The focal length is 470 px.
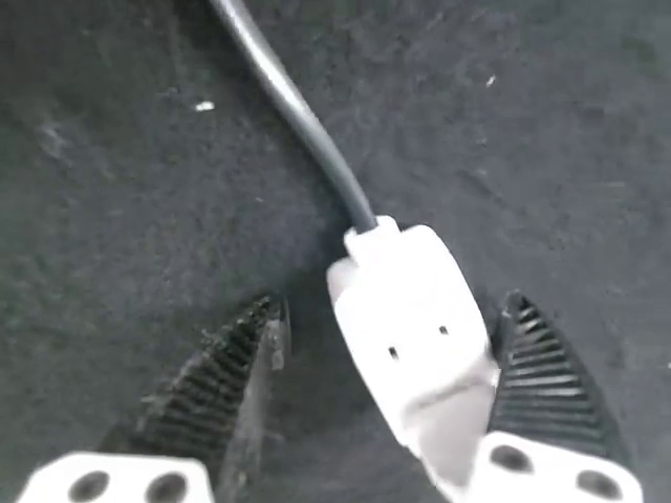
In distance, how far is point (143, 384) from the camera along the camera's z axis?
123mm

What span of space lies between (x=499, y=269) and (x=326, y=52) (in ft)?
0.226

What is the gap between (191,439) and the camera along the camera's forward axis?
0.082 metres

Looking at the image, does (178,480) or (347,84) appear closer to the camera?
(178,480)

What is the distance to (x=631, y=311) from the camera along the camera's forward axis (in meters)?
0.135

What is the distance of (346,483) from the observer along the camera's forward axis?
0.492 feet

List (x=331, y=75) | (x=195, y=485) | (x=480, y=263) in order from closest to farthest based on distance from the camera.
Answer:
(x=195, y=485), (x=331, y=75), (x=480, y=263)

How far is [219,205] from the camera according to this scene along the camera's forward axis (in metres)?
0.105

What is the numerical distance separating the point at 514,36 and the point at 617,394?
0.382 ft

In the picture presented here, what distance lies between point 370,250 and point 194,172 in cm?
4.1

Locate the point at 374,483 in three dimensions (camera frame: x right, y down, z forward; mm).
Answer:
(14, 76, 152)

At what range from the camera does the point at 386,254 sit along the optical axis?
10.1 centimetres

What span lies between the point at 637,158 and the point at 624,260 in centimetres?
2.8

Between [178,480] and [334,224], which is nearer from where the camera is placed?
[178,480]

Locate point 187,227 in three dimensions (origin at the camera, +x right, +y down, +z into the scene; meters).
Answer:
(-0.032, -0.004, 0.106)

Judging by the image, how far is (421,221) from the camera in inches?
4.48

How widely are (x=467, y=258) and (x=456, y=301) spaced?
0.022m

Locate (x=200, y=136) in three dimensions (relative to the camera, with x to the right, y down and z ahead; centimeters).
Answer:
(-2.6, -2.2, 9.8)

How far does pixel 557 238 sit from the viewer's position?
0.121m

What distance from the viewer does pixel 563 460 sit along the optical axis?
76 millimetres

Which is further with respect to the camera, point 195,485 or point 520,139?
point 520,139

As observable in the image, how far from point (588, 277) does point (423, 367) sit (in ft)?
0.192

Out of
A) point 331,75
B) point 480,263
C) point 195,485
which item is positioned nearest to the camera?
point 195,485
